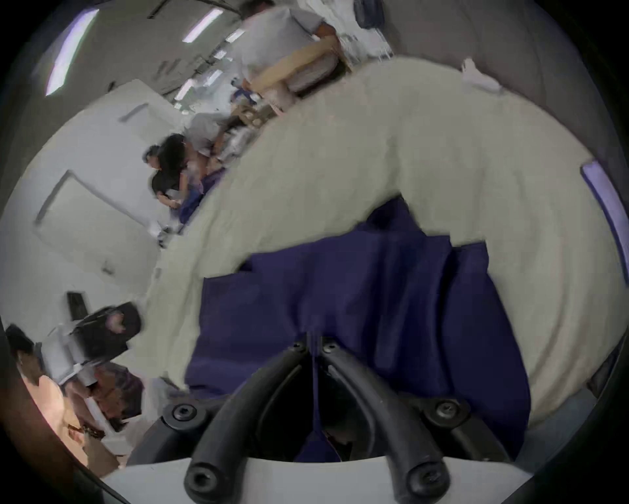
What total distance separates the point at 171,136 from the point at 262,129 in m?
0.560

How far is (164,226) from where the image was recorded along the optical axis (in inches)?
41.06

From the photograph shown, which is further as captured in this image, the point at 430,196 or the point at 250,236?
the point at 250,236

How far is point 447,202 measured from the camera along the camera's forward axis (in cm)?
14.9

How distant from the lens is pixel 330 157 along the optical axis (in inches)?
11.58

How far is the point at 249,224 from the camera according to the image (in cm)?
35.0

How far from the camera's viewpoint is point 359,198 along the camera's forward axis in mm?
218

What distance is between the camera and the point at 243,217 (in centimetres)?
38.0

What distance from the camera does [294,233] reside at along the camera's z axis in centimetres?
26.0

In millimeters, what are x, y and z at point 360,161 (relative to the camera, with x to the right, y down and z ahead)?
(67, -133, 246)

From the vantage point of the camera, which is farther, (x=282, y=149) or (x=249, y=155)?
(x=249, y=155)

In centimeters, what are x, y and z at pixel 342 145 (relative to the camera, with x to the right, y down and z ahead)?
(4.9, -18.9, 29.2)

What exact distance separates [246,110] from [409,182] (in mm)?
1379

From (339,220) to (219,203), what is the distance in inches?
19.17

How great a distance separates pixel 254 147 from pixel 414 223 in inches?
28.15

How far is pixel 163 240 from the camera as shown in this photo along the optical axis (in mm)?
1061

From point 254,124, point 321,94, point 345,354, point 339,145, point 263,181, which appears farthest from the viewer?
point 254,124

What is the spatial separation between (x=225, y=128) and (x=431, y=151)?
119.6 cm

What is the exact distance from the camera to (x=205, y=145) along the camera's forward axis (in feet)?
3.068

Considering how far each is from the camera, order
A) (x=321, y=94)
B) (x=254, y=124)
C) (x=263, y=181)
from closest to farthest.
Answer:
(x=263, y=181)
(x=321, y=94)
(x=254, y=124)

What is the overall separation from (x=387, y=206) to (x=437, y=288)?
10.4 cm

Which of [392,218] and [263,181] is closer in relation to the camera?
[392,218]

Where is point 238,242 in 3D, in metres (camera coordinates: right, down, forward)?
(-0.150, -0.020, 0.346)
